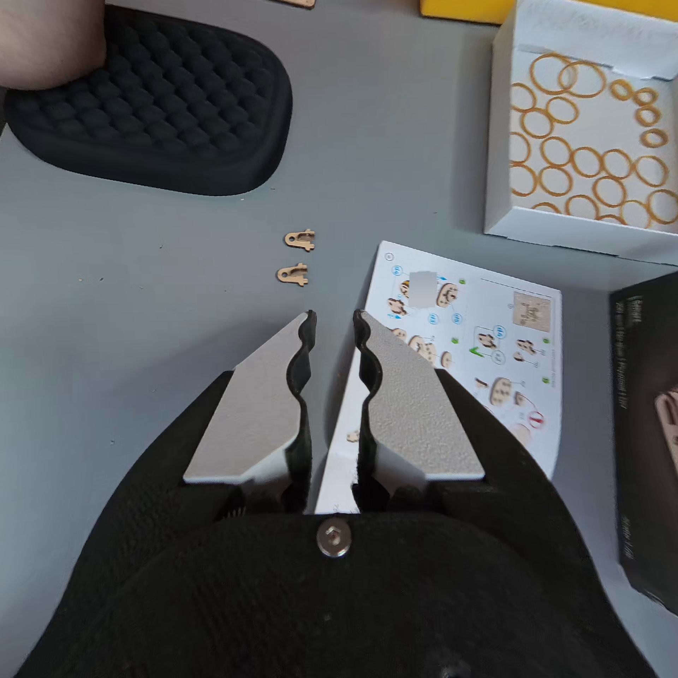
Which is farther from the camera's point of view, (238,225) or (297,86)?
(297,86)

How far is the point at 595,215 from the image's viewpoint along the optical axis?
227 mm

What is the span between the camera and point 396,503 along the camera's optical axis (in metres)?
0.058

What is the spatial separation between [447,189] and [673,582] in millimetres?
277

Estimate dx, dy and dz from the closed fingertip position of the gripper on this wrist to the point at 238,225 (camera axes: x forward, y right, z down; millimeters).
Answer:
(50, -70, -68)

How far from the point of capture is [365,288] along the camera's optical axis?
20.3 cm

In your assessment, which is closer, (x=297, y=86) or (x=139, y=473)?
(x=139, y=473)

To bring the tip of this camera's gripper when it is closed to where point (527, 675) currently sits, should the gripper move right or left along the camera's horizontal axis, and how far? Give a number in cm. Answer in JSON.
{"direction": "right", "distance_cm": 2.6}

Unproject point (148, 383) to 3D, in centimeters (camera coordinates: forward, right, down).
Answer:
(18.1, -12.1, 2.8)

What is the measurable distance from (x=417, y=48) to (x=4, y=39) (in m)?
0.275

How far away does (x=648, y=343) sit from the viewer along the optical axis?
0.610ft

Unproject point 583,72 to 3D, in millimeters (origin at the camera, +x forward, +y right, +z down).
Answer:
(249, 214, -234)

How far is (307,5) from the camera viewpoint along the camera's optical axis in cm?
23.5

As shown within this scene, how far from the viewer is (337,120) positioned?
0.733ft

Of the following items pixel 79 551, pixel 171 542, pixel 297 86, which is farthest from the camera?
pixel 297 86

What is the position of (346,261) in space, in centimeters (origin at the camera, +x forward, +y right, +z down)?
(20.6, 0.5, -5.6)

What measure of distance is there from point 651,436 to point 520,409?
0.252 ft

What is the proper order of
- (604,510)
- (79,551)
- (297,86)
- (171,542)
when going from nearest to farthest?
(171,542) → (79,551) → (604,510) → (297,86)

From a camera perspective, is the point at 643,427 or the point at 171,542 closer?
the point at 171,542

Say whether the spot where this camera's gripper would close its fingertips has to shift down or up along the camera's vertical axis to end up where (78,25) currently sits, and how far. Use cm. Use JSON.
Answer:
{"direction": "up", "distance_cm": 16.6}

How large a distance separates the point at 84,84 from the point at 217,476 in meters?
0.277

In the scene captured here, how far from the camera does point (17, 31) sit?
0.495 feet

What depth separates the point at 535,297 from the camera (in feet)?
0.691

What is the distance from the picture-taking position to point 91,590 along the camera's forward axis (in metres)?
0.047

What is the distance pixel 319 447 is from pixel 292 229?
153 millimetres

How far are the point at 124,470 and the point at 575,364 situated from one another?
30.9 centimetres

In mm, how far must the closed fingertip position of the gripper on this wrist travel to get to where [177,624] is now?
126
